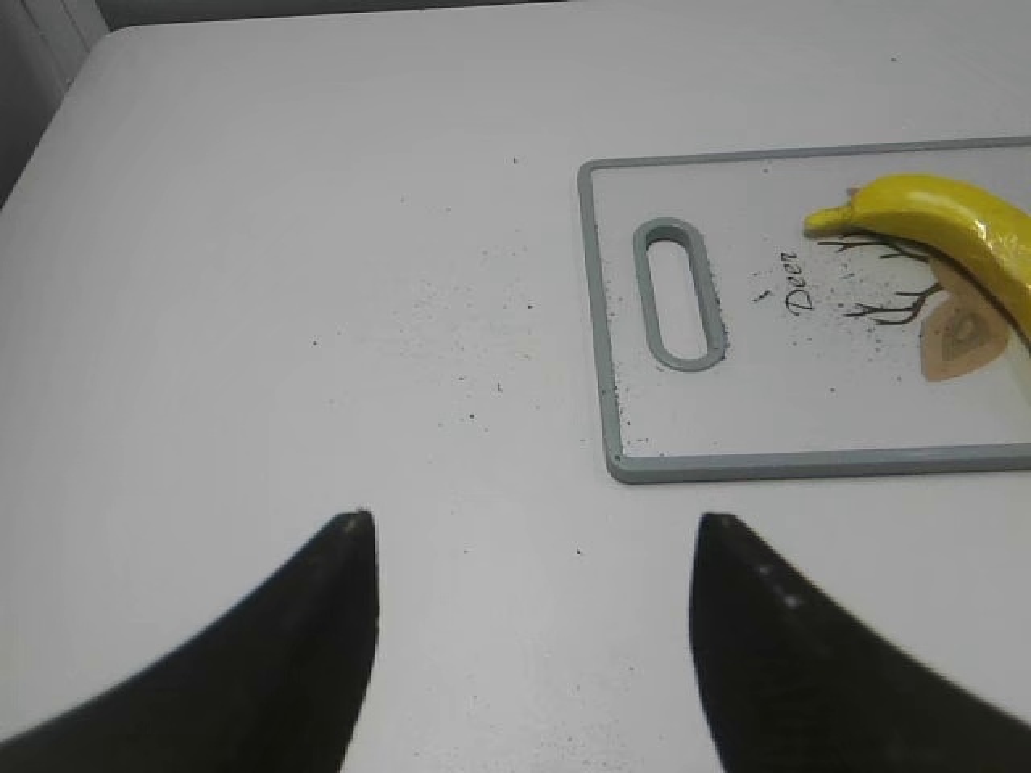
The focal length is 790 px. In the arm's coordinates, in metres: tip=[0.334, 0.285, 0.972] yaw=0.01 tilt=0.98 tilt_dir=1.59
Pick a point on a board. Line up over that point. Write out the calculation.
Board: pixel (695, 467)
Going straight down, the gripper lands: below the image
Error right in the image ~ 0.076 m
Error up in the image ~ 0.132 m
Image right, in the arm's axes = (cos(yaw), sin(yaw)) = (cos(0.01), sin(0.01)) = (1.000, 0.010)
Image up, in the arm's axes = (-sin(yaw), cos(yaw)) = (-0.010, 1.000)
Move = error right * image right + error up * image up = 0.076 * (1.000, 0.010) + 0.132 * (-0.010, 1.000) = (0.075, 0.133) m
Goal = tip + move = (0.334, 0.285) + (0.075, 0.133) = (0.409, 0.418) m
Length of the move = sqrt(0.075**2 + 0.133**2) = 0.153 m
Lined up already (within 0.02 m)? 0.153 >= 0.02, so no
